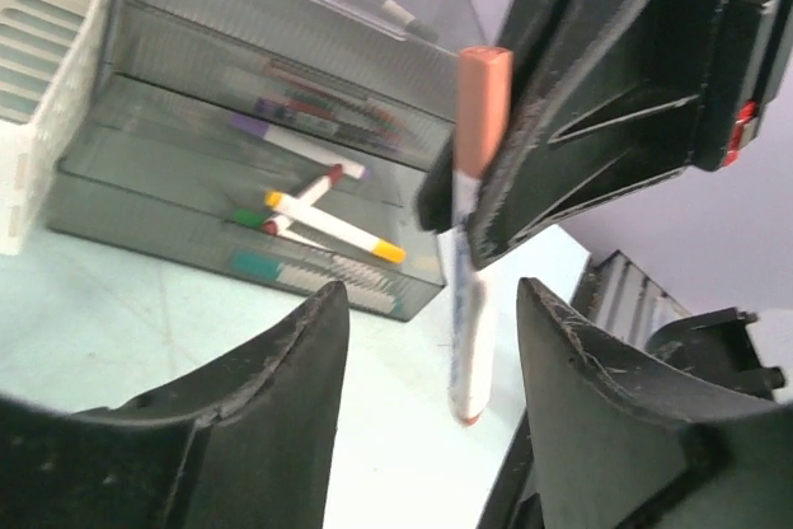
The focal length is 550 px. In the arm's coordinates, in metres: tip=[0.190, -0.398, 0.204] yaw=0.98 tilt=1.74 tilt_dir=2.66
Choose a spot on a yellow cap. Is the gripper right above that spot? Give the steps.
Yellow cap: at (388, 249)
Where the gripper would land: (431, 290)
Offset right in the picture ~ 0.059 m (as if seen from straight overhead; perspective puts the point's pixel left of the landing spot)
Offset up in the picture ~ 0.215 m
Picture right, in the arm's axes = (cos(yaw), sin(yaw)) = (cos(0.98), sin(0.98)) = (0.557, 0.830)
Picture up, in the arm's axes = (-sin(yaw), cos(yaw)) = (-0.830, 0.557)
Move = offset right * picture right + offset up * picture up = 0.059 * (0.557, 0.830) + 0.215 * (-0.830, 0.557) = (-0.146, 0.169) m
Target = tip + move = (0.190, -0.398) + (-0.146, 0.169) = (0.044, -0.229) m
Distance to move = sqrt((-0.146)**2 + 0.169**2) = 0.223 m
Lined up (within 0.02 m)? 0.223 >= 0.02, so no
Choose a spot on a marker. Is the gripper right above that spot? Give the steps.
Marker: at (282, 204)
Where the gripper would land: (431, 290)
Offset right in the picture ~ -0.031 m
Offset up in the picture ~ 0.188 m
Picture right, in the arm's axes = (cos(yaw), sin(yaw)) = (cos(0.98), sin(0.98)) = (0.557, 0.830)
Picture up, in the arm's axes = (-sin(yaw), cos(yaw)) = (-0.830, 0.557)
Move = offset right * picture right + offset up * picture up = -0.031 * (0.557, 0.830) + 0.188 * (-0.830, 0.557) = (-0.173, 0.079) m
Target = tip + move = (0.190, -0.398) + (-0.173, 0.079) = (0.017, -0.319) m
Distance to move = sqrt((-0.173)**2 + 0.079**2) = 0.190 m
Lined up (within 0.02 m)? 0.190 >= 0.02, so no
